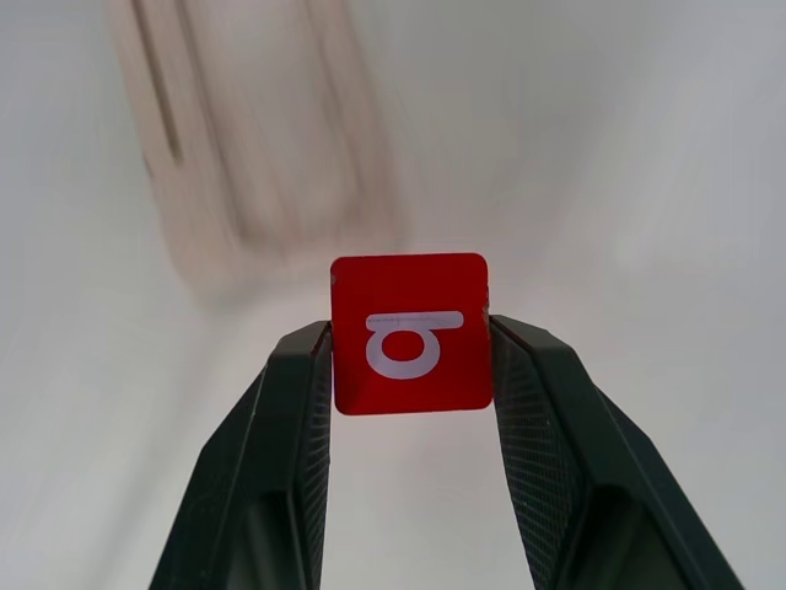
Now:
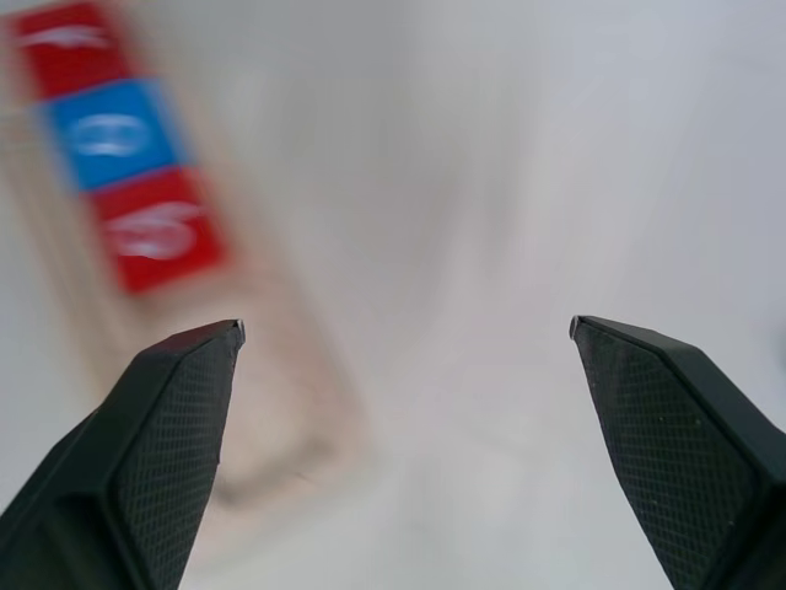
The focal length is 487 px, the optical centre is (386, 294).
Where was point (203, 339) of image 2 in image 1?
on the gripper
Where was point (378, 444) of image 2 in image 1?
[417, 244]
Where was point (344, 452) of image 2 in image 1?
[380, 243]
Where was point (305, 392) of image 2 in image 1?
[354, 177]
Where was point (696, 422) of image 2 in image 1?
on the gripper
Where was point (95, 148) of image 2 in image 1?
out of view
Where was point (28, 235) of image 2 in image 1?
out of view
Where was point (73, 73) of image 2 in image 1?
out of view
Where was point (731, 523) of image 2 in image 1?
on the gripper
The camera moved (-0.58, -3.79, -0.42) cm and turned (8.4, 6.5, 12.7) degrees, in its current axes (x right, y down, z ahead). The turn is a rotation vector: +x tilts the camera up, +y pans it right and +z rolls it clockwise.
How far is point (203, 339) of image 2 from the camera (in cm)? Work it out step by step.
Same point in image 1: it moves with the camera, so can't triangulate
Depth by eye ≈ 8.4 cm
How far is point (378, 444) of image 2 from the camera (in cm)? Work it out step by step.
Same point in image 1: (417, 244)
Lens distortion: small
Without the rotation = (417, 244) rotated by (-8.4, -6.5, -12.7) degrees = (358, 316)
Parallax in y = 316 − 444 = -128 px
Pixels from centre = 316 − 294 = 22 px
Depth = (focal length × move down − pixels from centre × move ahead) ÷ parallax = (487 × (-3.79) − 22 × (-0.42)) ÷ (-128) = (-1845.73 − (-9.24)) ÷ (-128) = -1836.49 ÷ (-128) = 14.3 cm
